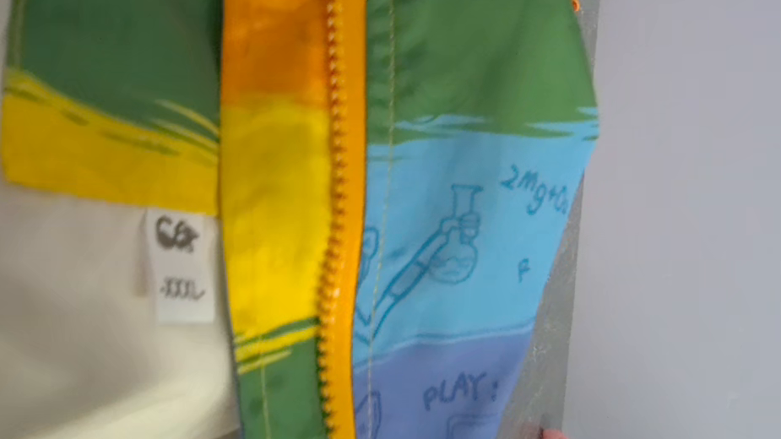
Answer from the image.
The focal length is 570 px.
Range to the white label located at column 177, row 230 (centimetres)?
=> 11.3
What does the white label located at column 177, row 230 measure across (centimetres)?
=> 1.4
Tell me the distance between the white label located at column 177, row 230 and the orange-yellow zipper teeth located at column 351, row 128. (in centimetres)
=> 4.0
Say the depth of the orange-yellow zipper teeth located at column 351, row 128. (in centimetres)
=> 12.0
